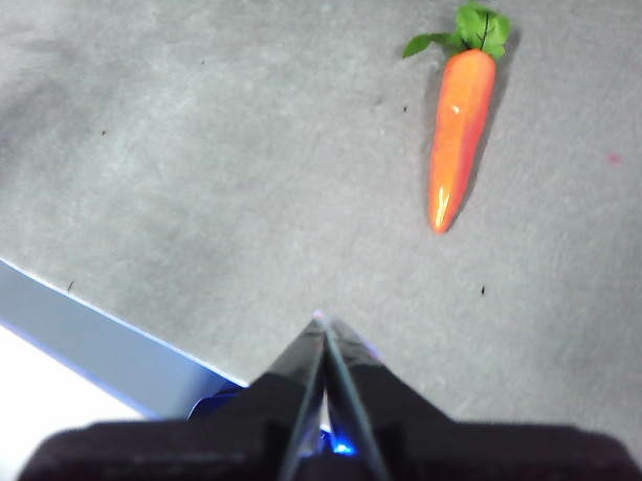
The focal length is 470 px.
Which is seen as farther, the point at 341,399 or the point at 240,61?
the point at 240,61

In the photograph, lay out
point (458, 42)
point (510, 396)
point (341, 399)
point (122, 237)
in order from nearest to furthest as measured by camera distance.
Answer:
1. point (341, 399)
2. point (510, 396)
3. point (458, 42)
4. point (122, 237)

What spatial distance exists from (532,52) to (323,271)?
0.245m

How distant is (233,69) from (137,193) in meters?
0.150

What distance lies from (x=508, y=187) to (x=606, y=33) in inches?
5.99

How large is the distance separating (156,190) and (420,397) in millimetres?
390

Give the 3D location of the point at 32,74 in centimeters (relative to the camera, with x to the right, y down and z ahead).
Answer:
(-32.3, -18.7, 53.5)

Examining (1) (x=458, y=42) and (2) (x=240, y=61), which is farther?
(2) (x=240, y=61)

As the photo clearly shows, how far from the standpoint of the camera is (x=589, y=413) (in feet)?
0.950

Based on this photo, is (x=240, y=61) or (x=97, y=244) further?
(x=240, y=61)

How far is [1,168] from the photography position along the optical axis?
0.497 m

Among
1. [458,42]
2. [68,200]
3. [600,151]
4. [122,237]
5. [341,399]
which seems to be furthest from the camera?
[68,200]

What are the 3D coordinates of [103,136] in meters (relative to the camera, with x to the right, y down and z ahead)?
(-0.216, -0.104, 0.473)

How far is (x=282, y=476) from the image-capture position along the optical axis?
0.070 m

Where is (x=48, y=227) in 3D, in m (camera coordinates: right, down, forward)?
(-0.257, -0.012, 0.452)

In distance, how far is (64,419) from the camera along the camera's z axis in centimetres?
39.3

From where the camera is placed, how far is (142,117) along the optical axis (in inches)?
18.40

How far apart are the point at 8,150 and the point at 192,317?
0.301m

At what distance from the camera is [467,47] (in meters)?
0.369

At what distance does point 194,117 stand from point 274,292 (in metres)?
0.195

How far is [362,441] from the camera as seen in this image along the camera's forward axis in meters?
0.081

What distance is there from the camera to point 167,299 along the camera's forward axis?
39.3cm

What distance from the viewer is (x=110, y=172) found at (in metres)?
0.455
